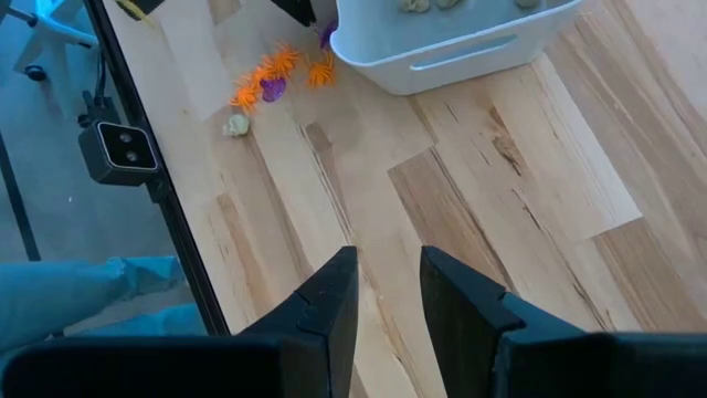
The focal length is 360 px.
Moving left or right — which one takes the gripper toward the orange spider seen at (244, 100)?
left
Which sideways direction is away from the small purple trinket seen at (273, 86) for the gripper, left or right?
right
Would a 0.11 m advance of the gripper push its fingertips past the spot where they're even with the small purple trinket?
no
